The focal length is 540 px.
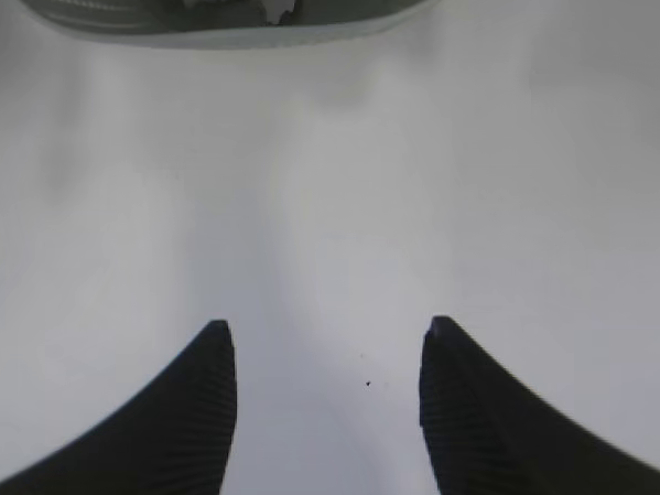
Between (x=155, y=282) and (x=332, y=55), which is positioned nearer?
(x=332, y=55)

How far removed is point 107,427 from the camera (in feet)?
0.26

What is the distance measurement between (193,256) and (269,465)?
11.9cm

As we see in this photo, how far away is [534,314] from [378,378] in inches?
3.32

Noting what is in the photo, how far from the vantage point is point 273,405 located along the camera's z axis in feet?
0.94

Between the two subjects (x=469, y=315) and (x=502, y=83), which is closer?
(x=502, y=83)

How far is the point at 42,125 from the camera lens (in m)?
0.26

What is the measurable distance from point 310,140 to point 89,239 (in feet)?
0.39

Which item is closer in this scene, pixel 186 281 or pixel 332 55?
pixel 332 55

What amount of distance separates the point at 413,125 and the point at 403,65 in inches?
1.08

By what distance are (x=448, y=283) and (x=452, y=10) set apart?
0.420ft

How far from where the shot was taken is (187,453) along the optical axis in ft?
0.28

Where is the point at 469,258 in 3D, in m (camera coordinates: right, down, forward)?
(0.068, 0.005, 0.265)

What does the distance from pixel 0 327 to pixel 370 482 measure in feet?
0.68

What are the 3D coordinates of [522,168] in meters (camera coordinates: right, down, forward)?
(0.091, -0.038, 0.255)

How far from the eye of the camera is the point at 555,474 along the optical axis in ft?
0.22

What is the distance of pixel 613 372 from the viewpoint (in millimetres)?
277

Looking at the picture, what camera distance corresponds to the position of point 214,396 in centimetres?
10.0

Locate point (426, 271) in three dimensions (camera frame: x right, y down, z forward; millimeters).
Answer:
(48, 12, 267)

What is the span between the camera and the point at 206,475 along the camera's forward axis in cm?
9.7

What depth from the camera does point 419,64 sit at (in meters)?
0.25
